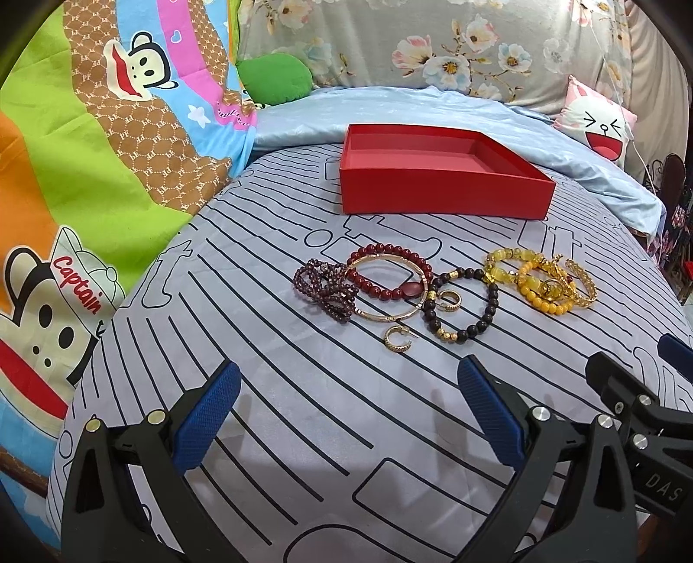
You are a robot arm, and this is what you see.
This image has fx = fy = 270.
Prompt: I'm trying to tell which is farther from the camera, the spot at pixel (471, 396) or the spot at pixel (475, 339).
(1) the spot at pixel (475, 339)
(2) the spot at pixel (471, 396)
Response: 1

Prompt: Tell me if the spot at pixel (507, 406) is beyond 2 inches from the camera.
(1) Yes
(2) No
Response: 1

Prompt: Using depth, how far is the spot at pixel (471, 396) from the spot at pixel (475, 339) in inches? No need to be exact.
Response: 3 inches

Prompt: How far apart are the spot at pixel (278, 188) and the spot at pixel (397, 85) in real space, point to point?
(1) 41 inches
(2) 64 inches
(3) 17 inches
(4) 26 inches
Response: 1

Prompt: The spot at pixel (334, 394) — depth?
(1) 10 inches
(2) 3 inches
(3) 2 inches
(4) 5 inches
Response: 4

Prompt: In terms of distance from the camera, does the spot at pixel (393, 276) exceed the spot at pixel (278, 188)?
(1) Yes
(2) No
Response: 2

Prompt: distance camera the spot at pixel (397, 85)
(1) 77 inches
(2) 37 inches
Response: 2

